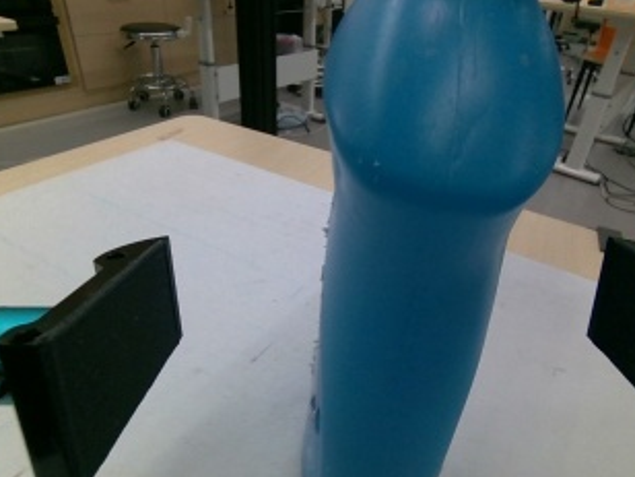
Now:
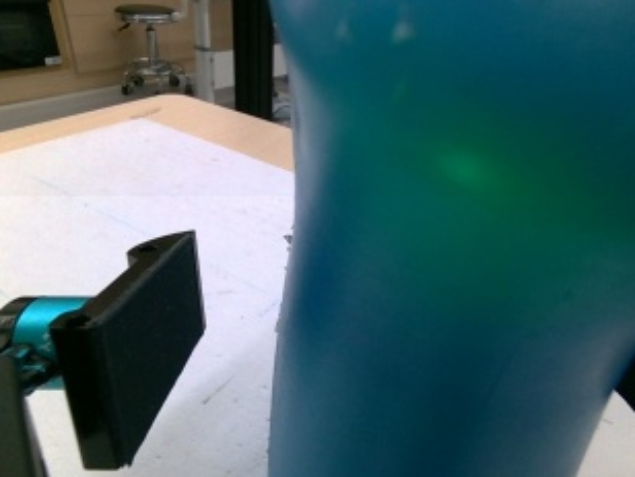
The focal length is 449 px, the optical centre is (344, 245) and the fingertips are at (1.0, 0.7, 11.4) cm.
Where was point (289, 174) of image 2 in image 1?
[302, 185]
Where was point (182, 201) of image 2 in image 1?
[216, 210]
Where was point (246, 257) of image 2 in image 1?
[273, 254]
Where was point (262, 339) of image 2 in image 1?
[293, 316]
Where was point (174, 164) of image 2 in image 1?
[204, 179]
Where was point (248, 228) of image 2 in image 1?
[274, 230]
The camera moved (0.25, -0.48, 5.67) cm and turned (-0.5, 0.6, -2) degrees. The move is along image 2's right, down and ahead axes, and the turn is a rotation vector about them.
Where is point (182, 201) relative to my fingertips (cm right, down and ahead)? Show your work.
Match in image 1: (216, 210)
Lens distortion: small
Without the rotation = (216, 210) rotated by (0.5, -0.6, 2) degrees = (212, 201)
Shift in x = 212 − 182 = 30 px
Pixels from centre = 212 − 344 = -132 px
Depth = (focal length × move right − pixels from centre × move ahead) / shift = (449 × 0.25 − (-132) × 5.67) / 30 = (112.25 − (-748.44)) / 30 = 860.69 / 30 = 28.7 cm
Right of the camera = (x − centre x) × depth / focal length = (182 − 344) × 28.7 / 449 = -10.4 cm
Down from the camera = (y − centre y) × depth / focal length = (201 − 245) × 28.7 / 449 = -2.8 cm
Offset = (right, down, depth) − fingertips = (-10.4, -2.8, 28.7) − (1.0, 0.7, 11.4) = (-11.4, -3.5, 17.3) cm
Would the fingertips close on that exact spot? no
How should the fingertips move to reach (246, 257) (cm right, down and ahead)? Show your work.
Match in image 1: (273, 254)
Lens distortion: small
Without the rotation = (273, 254) rotated by (0.5, -0.6, 2) degrees = (268, 248)
Shift in x = 268 − 246 = 22 px
Pixels from centre = 268 − 344 = -76 px
Depth = (focal length × move right − pixels from centre × move ahead) / shift = (449 × 0.25 − (-76) × 5.67) / 22 = (112.25 − (-430.92)) / 22 = 543.17 / 22 = 24.7 cm
Right of the camera = (x − centre x) × depth / focal length = (246 − 344) × 24.7 / 449 = -5.4 cm
Down from the camera = (y − centre y) × depth / focal length = (257 − 245) × 24.7 / 449 = 0.7 cm
Offset = (right, down, depth) − fingertips = (-5.4, 0.7, 24.7) − (1.0, 0.7, 11.4) = (-6.4, 0.0, 13.3) cm
Would the fingertips close on that exact spot? no
